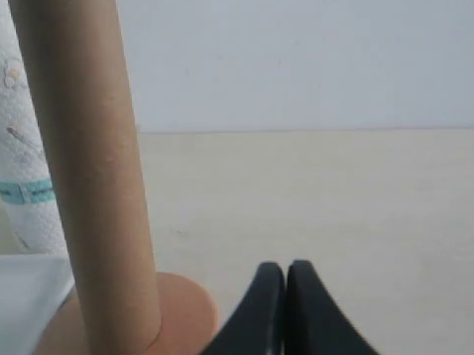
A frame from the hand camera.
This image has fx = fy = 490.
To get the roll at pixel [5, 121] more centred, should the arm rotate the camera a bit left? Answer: Yes.
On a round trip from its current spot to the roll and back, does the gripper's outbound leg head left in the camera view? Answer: Yes.
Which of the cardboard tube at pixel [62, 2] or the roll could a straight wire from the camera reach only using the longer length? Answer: The roll.
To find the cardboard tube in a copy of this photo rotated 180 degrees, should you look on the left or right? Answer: Right.
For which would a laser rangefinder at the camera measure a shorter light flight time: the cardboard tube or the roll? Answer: The cardboard tube.
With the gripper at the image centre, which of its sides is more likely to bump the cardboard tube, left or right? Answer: Left.
